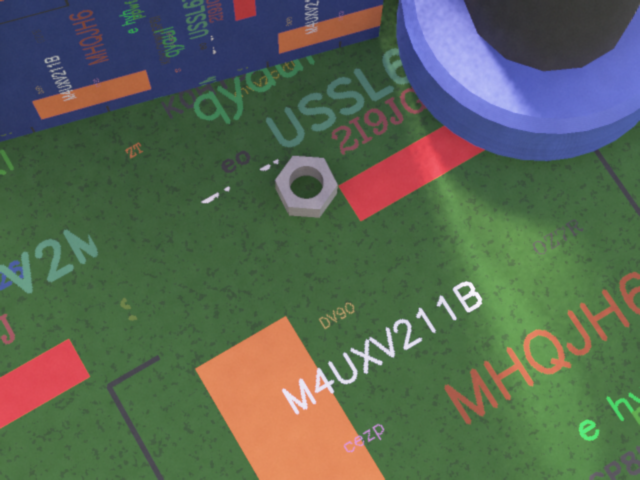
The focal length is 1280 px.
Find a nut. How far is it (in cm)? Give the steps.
Pixel: (309, 169)
Edges: (275, 184), (336, 188)
Span in pixels = sqrt((336 - 275)^2 + (188 - 184)^2) = 61 px
Actual span: about 2.2 cm
Depth = focal length * actual span / span in pixels = 1280 * 2.2 / 61 = 46.2 cm
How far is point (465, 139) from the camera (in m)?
0.466
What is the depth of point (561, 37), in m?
0.416
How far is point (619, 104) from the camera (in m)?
0.438
